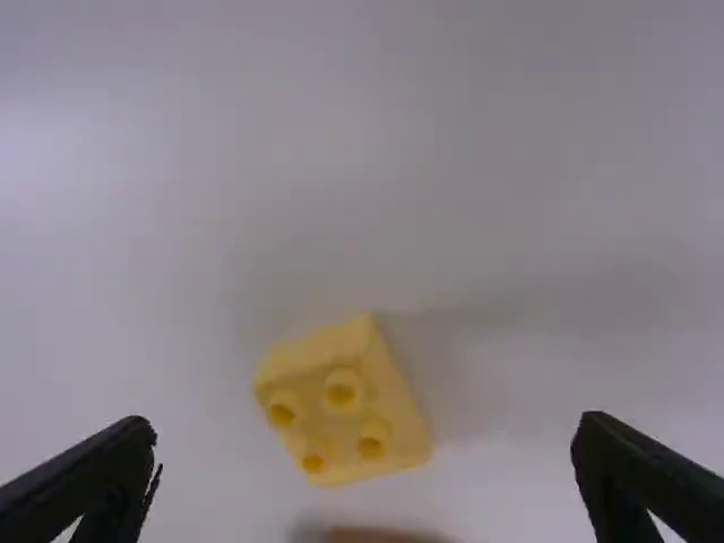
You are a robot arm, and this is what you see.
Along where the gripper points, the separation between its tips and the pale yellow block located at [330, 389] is 13 millimeters.
